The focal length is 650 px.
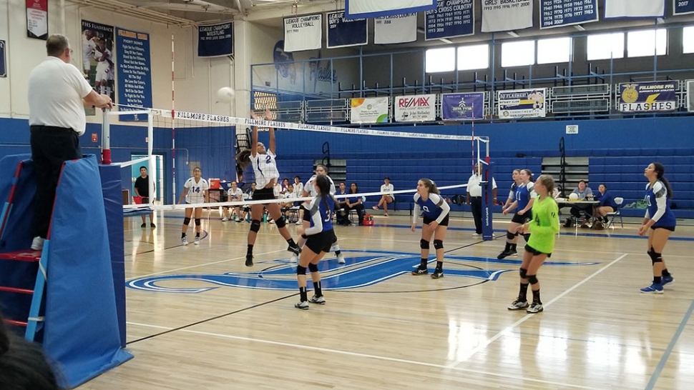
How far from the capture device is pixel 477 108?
766 inches

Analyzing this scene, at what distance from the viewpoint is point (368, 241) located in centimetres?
1388

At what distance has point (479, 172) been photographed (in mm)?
14141

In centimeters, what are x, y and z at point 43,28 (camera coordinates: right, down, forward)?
(-927, -508, 1998)

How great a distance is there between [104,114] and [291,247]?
550 centimetres

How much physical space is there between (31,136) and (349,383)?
3.04 m

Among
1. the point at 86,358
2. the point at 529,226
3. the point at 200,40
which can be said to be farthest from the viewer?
the point at 200,40

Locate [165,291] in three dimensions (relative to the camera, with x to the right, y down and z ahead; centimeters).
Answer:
(-230, 122, 832)

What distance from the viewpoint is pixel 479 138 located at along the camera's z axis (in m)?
13.9

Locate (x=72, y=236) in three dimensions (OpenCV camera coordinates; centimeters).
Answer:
(-202, 30, 482)

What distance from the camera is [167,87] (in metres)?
25.2

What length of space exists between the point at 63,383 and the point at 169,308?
6452 millimetres

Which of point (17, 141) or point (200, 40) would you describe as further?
point (200, 40)

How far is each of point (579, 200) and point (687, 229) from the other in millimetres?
2771

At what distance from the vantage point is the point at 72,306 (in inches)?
187

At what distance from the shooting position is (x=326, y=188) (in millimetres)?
7398

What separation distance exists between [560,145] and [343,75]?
12.0 m

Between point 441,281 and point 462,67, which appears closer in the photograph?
point 441,281

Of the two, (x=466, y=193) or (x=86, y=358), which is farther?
(x=466, y=193)

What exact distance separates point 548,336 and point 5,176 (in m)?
4.86

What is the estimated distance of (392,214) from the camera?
68.6 ft

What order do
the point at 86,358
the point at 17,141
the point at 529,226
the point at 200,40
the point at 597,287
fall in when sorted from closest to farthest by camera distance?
the point at 86,358 → the point at 529,226 → the point at 597,287 → the point at 17,141 → the point at 200,40

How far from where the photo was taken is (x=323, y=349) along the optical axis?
5594 mm
